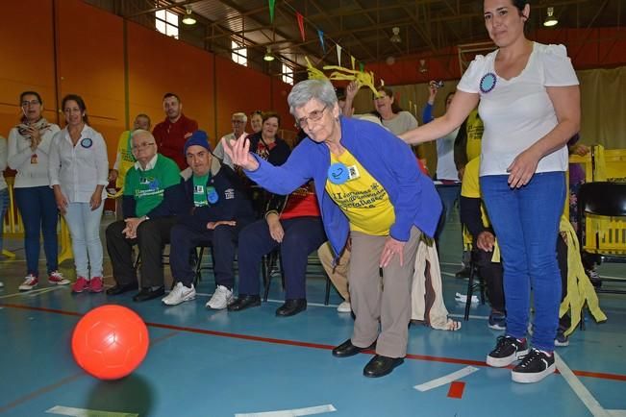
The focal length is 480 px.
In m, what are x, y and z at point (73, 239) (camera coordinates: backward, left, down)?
(-4.45, 2.20, 0.29)

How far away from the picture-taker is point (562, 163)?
2133 mm

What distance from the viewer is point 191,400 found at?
2.14 m

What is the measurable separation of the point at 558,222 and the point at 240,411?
1.60 m

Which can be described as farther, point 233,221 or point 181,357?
point 233,221

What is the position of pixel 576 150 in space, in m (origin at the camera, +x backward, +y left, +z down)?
(-3.67, -2.00, -0.44)

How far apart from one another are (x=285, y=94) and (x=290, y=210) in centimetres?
1731

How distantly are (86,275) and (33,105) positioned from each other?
1710mm

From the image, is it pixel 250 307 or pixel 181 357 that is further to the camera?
pixel 250 307

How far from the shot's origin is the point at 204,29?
1756 centimetres

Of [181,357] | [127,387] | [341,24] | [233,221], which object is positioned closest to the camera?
[127,387]

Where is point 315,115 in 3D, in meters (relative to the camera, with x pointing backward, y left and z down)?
(-2.11, -0.01, -0.40)

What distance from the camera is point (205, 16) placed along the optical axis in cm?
1678

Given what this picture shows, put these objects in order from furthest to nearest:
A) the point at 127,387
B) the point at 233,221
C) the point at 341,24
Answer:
the point at 341,24
the point at 233,221
the point at 127,387

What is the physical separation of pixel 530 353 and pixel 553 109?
113cm

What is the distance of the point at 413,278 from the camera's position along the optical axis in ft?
10.4

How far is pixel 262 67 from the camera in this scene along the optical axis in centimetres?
2109

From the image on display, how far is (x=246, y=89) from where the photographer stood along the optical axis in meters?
19.3

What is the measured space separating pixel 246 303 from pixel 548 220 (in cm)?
236

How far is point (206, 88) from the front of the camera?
1714 centimetres

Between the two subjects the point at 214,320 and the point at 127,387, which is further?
the point at 214,320

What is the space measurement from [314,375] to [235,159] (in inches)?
45.0

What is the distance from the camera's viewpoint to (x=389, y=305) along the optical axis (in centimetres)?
242
